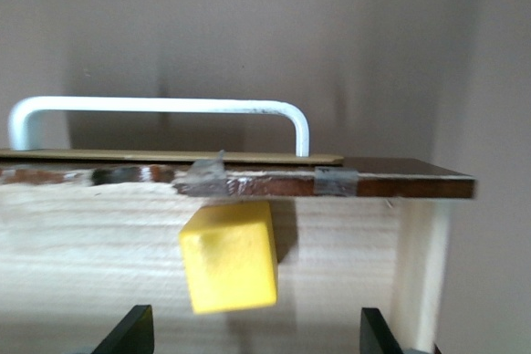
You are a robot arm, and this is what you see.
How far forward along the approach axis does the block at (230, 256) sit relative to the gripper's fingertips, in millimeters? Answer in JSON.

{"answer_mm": 32}

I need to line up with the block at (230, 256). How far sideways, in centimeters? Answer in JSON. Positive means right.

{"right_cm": -1.8}

